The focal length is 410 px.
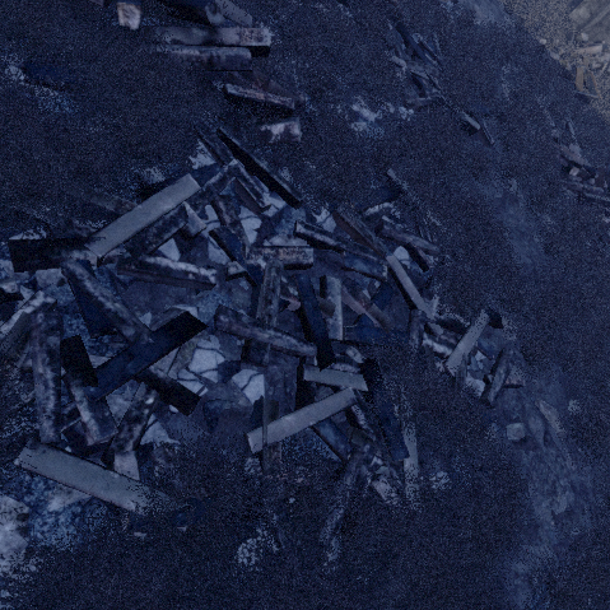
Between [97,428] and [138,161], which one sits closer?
[97,428]

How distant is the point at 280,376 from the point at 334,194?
252 centimetres

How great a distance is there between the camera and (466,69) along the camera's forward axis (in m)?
8.59

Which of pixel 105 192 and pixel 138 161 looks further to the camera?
pixel 138 161

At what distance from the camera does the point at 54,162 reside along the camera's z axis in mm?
4081

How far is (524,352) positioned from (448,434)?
2.62 metres

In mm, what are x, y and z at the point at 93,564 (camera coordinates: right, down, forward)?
(-1490, 1846, 2792)

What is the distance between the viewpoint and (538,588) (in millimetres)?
4820

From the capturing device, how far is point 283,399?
4271mm

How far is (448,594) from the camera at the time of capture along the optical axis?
3.80 metres

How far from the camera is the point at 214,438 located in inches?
149

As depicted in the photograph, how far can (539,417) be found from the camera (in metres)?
6.12

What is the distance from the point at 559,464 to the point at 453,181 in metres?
5.01

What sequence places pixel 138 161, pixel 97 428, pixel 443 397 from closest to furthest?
1. pixel 97 428
2. pixel 138 161
3. pixel 443 397

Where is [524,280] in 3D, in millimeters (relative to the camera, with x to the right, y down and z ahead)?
(4090, -421, 7492)

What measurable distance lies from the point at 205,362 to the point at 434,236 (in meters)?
4.07

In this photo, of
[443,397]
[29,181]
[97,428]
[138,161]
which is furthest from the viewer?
[443,397]

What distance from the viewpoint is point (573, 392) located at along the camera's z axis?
692cm

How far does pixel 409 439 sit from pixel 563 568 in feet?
9.73

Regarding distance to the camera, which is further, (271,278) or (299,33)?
(299,33)

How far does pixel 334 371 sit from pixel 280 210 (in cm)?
219

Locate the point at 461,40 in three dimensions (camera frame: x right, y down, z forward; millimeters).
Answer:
(3446, -5723, 9298)

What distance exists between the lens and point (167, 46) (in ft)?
16.5
